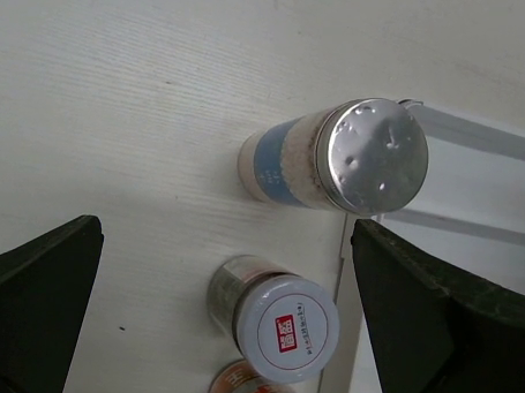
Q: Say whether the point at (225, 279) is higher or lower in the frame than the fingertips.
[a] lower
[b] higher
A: [a] lower
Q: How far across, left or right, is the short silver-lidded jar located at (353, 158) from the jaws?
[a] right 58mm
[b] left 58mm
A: [a] right 58mm
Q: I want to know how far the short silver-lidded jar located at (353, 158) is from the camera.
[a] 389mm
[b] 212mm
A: [b] 212mm
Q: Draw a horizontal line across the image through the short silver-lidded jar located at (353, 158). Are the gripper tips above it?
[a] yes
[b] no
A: [b] no
